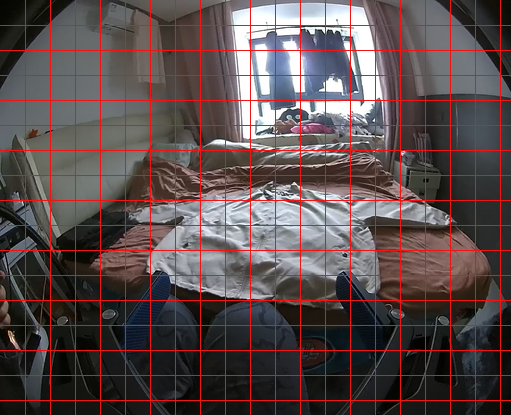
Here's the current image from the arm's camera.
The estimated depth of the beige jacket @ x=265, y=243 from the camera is 52.4 cm.
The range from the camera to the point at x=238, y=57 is 152.0 cm.
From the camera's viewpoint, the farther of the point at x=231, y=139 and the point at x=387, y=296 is the point at x=231, y=139.
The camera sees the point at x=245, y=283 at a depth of 39.2 cm.
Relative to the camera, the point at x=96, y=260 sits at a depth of 51.9 cm.
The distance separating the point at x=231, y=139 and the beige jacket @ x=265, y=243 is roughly 160.5 cm.
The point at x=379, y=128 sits 179.0 cm from the camera.
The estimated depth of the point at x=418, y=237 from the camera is 44.8 cm.
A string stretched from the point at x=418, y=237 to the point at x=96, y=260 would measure 102.3 cm.
